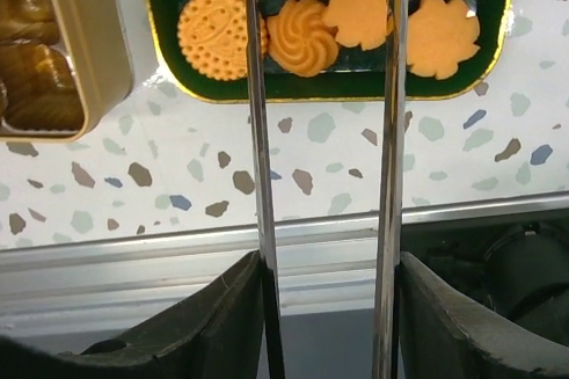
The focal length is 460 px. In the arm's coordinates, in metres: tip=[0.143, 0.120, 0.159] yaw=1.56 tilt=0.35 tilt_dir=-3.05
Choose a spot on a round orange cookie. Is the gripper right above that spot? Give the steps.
Round orange cookie: pixel (304, 45)
Spot straight below the gripper: (341, 111)
Offset right in the picture ≈ -0.020 m
Offset up in the picture ≈ 0.043 m
Picture right, in the arm's axes = (cos(yaw), sin(yaw)) = (cos(1.56), sin(1.56)) = (0.011, 1.000)
Picture up, in the arm's axes = (-sin(yaw), cos(yaw)) = (-1.000, 0.011)
Move = offset right · picture right + offset up · picture up = -0.020 · (0.011, 1.000) + 0.043 · (-1.000, 0.011) = (-0.043, -0.020) m
New position = tip + move = (0.143, 0.120) + (-0.043, -0.020) = (0.100, 0.100) m
Distance to move = √((-0.043)² + (-0.020)²) = 0.047 m
Lined up (within 0.02 m)? 0.047 ≥ 0.02, so no
